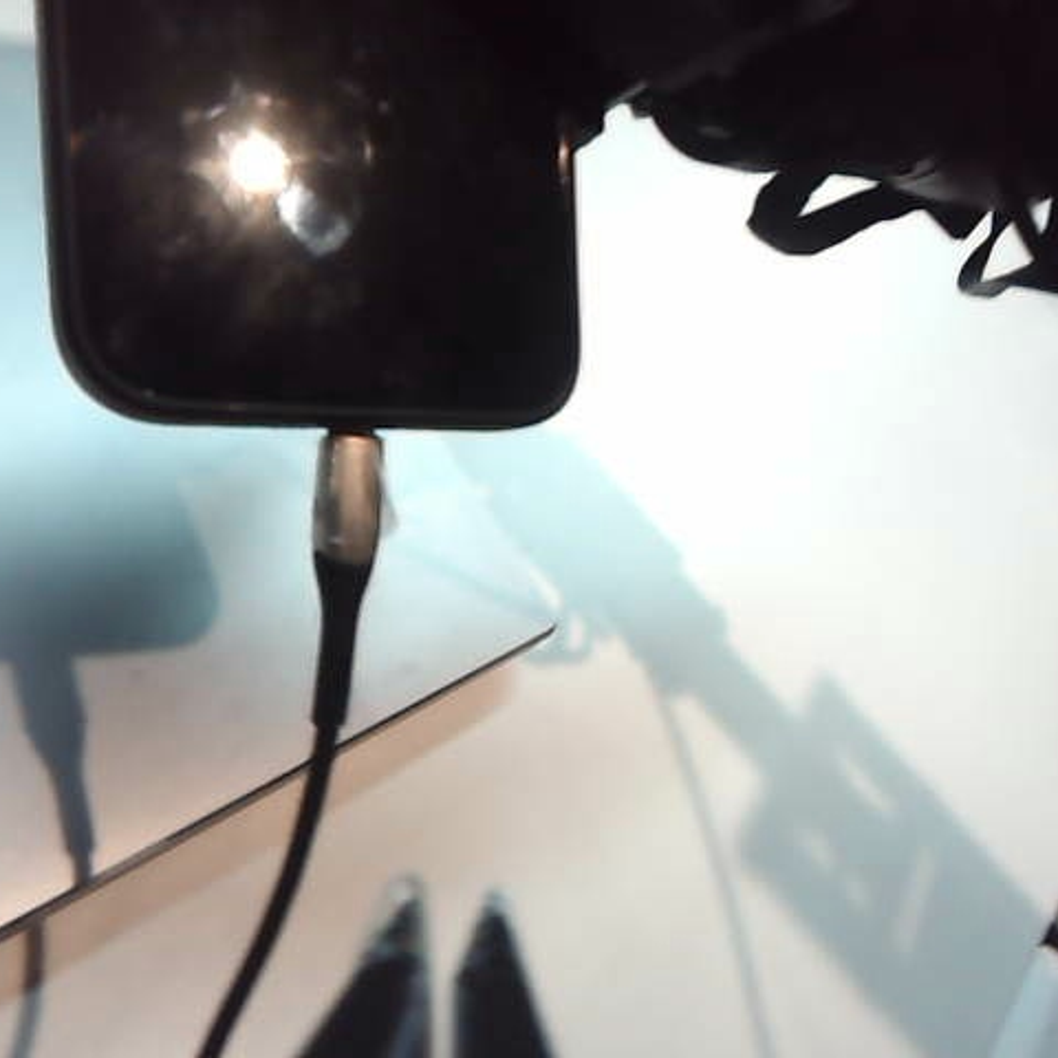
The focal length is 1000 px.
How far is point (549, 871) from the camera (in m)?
0.275
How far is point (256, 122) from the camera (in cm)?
13.8
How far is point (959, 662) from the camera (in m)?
0.469
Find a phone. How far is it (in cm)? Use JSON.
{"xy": [311, 197], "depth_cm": 14.2}
